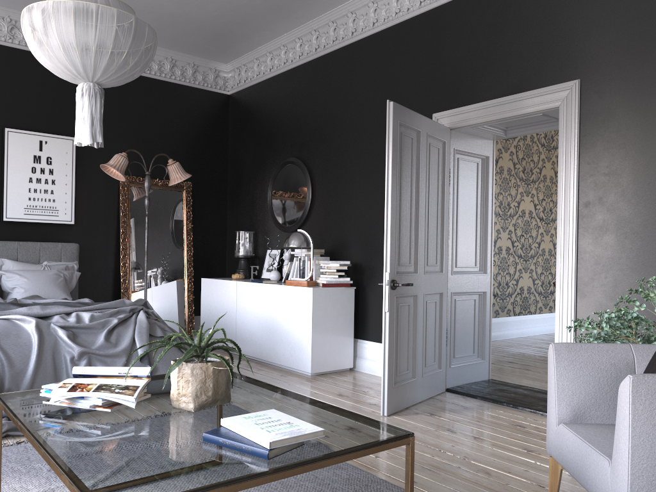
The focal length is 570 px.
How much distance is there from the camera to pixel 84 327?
4.46 metres

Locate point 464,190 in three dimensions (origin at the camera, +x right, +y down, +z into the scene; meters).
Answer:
(1.29, -0.63, 5.37)

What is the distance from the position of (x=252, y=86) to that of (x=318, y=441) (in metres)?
6.64

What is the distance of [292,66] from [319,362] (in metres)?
3.67

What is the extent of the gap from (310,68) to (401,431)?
553 centimetres

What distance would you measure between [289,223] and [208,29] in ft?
8.28

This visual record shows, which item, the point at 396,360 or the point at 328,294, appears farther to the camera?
the point at 328,294

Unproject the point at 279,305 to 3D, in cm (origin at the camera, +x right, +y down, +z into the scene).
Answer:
(-51, 51, 602)

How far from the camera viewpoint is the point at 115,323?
4.59 meters

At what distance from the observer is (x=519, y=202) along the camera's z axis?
8.87m

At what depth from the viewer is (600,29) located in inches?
160

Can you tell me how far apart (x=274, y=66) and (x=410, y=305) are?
4.13 m

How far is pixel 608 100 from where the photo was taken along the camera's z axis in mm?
4014

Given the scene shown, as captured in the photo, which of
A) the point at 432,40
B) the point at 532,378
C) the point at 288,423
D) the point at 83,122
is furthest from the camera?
the point at 532,378

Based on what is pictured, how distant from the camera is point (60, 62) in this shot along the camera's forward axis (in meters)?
3.34

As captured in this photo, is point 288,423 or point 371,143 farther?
point 371,143

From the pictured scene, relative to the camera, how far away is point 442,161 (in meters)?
5.02

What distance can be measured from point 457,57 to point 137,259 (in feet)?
15.2

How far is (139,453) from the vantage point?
5.79 feet

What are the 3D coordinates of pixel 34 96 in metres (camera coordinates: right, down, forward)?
(-3.43, -1.89, 6.66)

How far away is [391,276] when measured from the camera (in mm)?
4272

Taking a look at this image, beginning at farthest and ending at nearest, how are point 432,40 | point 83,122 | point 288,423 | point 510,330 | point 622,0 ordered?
point 510,330
point 432,40
point 622,0
point 83,122
point 288,423

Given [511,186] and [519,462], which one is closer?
[519,462]
